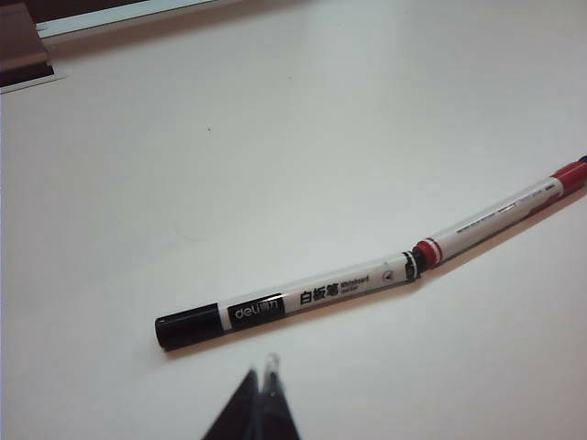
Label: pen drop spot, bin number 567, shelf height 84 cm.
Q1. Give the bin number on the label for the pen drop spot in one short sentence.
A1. The bin number is 567.

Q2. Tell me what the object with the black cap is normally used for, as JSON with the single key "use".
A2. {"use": "writing on whiteboards"}

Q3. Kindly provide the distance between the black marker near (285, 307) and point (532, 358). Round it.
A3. 12 cm

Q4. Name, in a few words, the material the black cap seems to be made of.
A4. Plastic

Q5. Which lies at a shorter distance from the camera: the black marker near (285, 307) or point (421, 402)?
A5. point (421, 402)

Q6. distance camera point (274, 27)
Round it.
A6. 54 cm

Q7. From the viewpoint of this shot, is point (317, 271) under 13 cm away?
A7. no

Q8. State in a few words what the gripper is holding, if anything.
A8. Nothing

